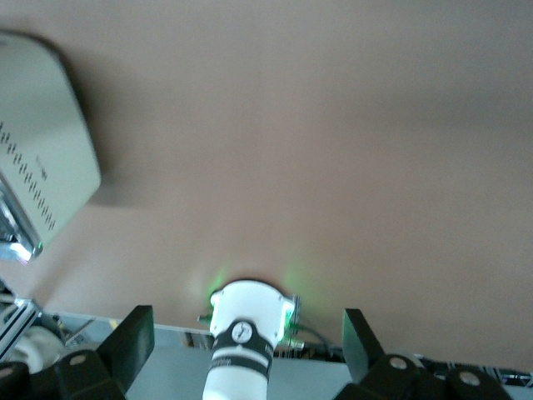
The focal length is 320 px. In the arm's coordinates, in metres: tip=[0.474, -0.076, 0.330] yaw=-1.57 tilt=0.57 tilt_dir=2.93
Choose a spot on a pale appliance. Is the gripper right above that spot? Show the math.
Pale appliance: at (37, 159)
Going straight down, the gripper lands at: (291, 98)
Gap right in the picture ≈ -0.306 m
Gap up in the picture ≈ -0.040 m
Picture right, in the arm's axes = (cos(yaw), sin(yaw)) = (cos(-1.57), sin(-1.57)) = (0.001, -1.000)
Picture up, in the arm's axes = (-sin(yaw), cos(yaw)) = (1.000, 0.001)
Move = gap right × picture right + gap up × picture up = -0.306 × (0.001, -1.000) + (-0.040) × (1.000, 0.001) = (-0.040, 0.306) m
Goal = tip + move = (0.474, -0.076) + (-0.040, 0.306) = (0.434, 0.230) m
Length of the move = √((-0.040)² + 0.306²) = 0.309 m
Lined up (within 0.02 m)? 0.309 ≥ 0.02, so no
